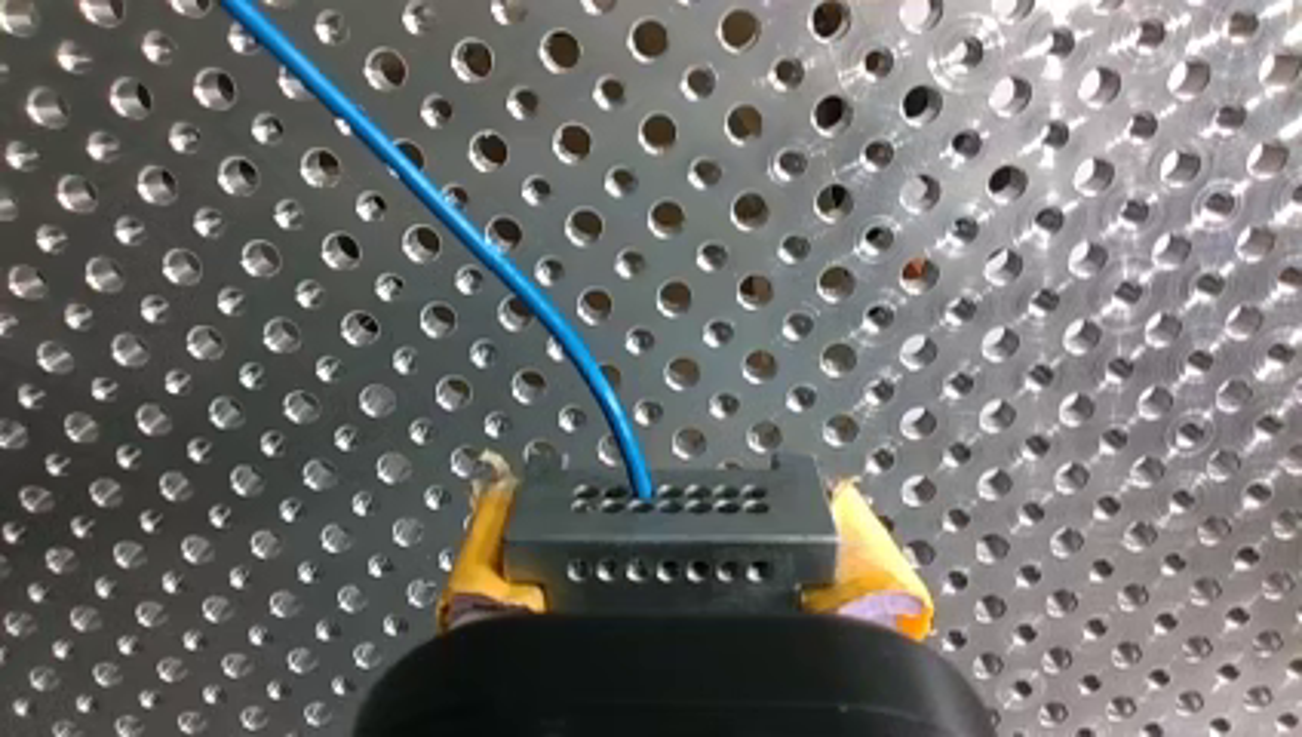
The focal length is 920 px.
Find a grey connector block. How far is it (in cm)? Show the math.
Pixel: (710, 548)
Edge pixels: (504, 541), (832, 531)
Size in the image = sqrt((832 - 504)**2 + (541 - 531)**2) = 328 px
Actual size ~ 4.0 cm
Distance = focal length * actual size / size in the image = 920 * 4.0 / 328 = 11.2 cm
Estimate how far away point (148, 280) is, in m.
0.229
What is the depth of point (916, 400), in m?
0.239
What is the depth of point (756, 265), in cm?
22.6
